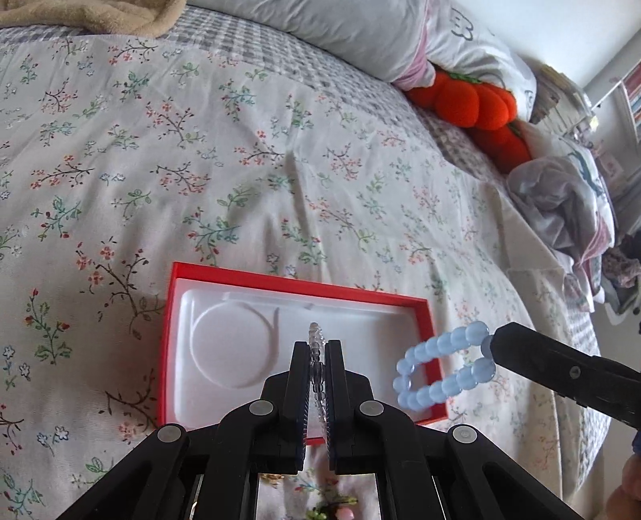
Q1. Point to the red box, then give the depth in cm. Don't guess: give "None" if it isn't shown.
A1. (421, 302), 21 cm

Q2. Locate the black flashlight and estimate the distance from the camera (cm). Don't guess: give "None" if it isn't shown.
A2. None

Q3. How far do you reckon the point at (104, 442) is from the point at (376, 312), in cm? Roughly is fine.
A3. Roughly 20 cm

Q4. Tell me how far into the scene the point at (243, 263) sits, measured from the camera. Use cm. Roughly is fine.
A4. Roughly 22 cm

